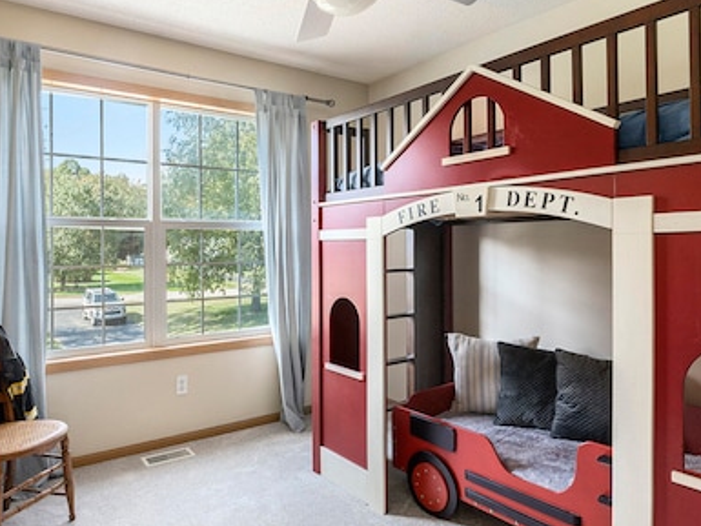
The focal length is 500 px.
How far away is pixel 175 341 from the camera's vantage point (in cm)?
328

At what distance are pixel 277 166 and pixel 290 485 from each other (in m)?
2.07

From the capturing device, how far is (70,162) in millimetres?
2830

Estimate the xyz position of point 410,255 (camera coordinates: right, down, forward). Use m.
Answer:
(0.40, -0.06, 3.62)

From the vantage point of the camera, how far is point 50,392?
2.73 metres

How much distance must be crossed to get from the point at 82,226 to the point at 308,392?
203 cm

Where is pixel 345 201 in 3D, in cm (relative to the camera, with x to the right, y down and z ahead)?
(-5, -34, 275)

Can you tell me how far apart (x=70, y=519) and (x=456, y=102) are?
8.57ft

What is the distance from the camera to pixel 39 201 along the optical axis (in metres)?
2.54

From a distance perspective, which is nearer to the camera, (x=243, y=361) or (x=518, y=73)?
(x=518, y=73)

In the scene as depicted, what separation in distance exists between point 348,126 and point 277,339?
1.58 metres

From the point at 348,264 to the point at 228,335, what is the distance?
1.27 metres

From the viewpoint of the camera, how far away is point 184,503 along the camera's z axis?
249cm

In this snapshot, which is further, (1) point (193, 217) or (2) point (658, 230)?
(1) point (193, 217)

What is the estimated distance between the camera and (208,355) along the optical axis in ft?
11.0

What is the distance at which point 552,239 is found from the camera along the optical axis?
3156 mm

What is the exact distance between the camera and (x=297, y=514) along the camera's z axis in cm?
247

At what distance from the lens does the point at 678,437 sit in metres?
1.67

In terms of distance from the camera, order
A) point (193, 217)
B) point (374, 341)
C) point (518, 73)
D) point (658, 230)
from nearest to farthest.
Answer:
point (658, 230), point (518, 73), point (374, 341), point (193, 217)

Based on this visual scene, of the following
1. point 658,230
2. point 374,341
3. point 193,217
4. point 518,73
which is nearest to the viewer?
point 658,230

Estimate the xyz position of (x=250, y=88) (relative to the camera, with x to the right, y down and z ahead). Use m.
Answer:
(-0.73, -1.25, 3.45)

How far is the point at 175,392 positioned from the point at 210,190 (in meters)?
1.40

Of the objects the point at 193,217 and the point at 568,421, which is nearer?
the point at 568,421
